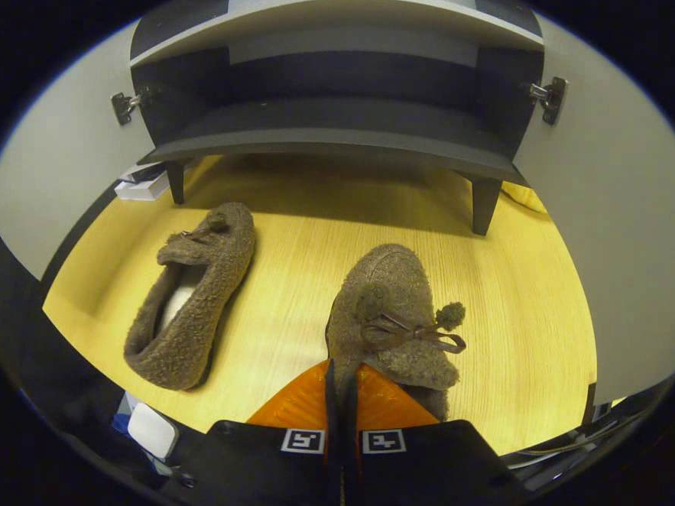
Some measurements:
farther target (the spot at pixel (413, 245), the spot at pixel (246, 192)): The spot at pixel (246, 192).
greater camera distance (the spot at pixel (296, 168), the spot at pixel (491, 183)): The spot at pixel (296, 168).
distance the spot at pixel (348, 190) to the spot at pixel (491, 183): 19.6 centimeters.
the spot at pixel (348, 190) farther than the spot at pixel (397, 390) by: 24.2 centimeters.
